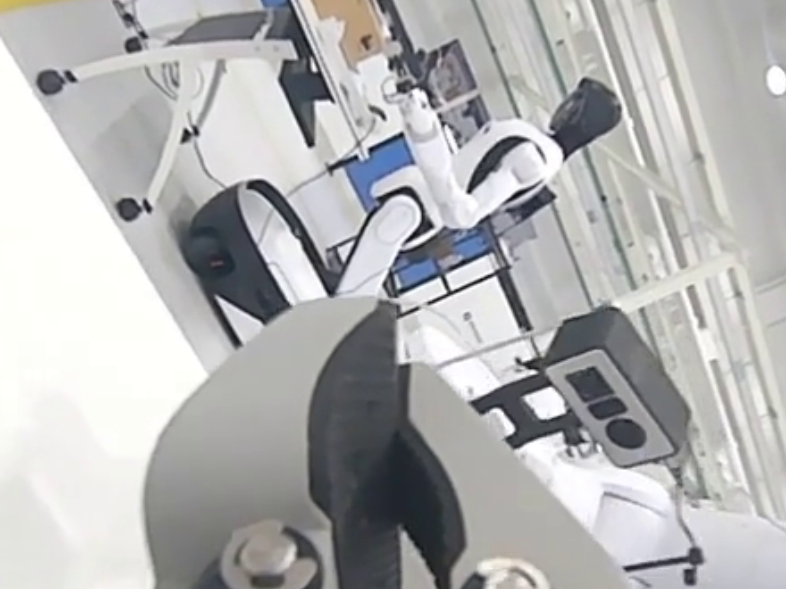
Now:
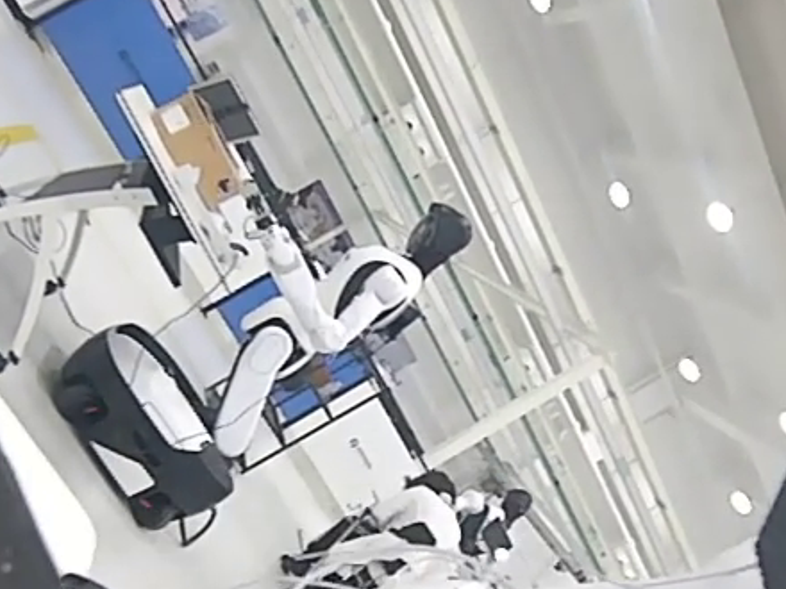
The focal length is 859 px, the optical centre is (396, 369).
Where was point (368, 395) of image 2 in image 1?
[487, 271]
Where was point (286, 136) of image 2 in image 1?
out of view
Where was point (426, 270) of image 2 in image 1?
[568, 150]
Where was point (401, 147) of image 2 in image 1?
[546, 9]
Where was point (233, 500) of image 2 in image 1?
hidden
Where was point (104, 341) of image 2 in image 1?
[234, 196]
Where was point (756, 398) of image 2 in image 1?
out of view
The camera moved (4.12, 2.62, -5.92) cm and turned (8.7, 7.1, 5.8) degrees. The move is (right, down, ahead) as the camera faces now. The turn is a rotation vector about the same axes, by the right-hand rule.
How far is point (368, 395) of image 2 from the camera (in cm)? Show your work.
Match in image 1: (487, 271)
Lens distortion: small
Corrected for the turn = (487, 271) rotated by (-8.7, -7.1, -5.8) degrees = (376, 399)
Parallax in x = 376 − 368 = 8 px, too small to triangulate
Depth ≈ 534.8 cm
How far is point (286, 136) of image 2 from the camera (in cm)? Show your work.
Match in image 1: out of view, so can't triangulate
Depth ≈ 631.8 cm
